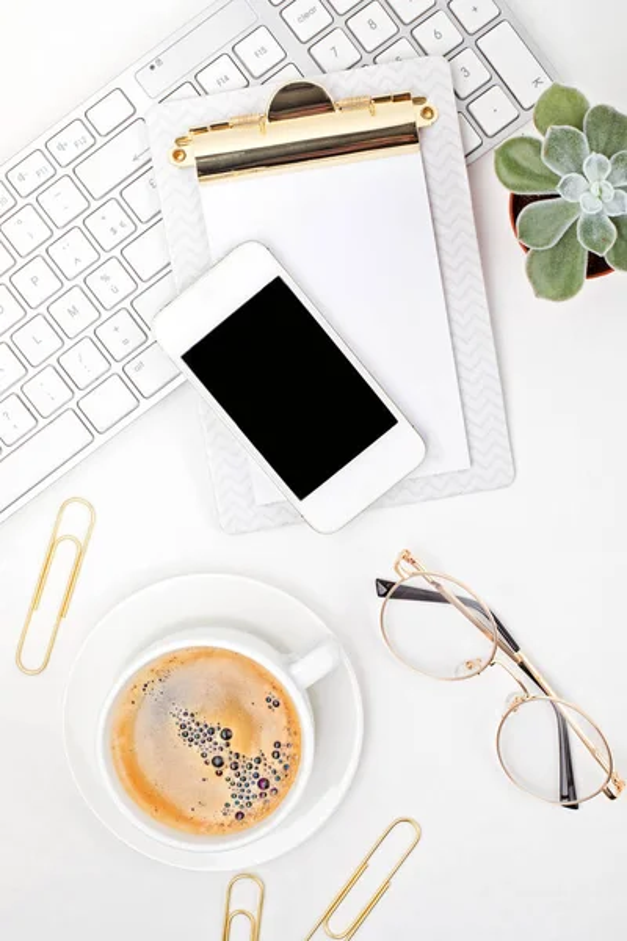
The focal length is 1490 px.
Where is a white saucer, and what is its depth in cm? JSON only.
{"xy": [254, 620], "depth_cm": 63.0}
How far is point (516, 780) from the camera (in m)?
0.656
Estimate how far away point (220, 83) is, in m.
0.607
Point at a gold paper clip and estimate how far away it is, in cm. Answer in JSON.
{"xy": [44, 577], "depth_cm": 64.0}
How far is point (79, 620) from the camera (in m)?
0.641
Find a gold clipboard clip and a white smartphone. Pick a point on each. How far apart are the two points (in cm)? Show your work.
Gold clipboard clip: at (304, 132), depth ~ 60.2 cm
White smartphone: at (289, 386), depth ~ 61.2 cm
Gap in the image plane ~ 10.2 cm
Depth gap = 61.2 - 60.2 = 1.0 cm
Total distance = sqrt(gap in the image plane**2 + depth gap**2) = sqrt(10.2**2 + 1.0**2) = 10.2 cm
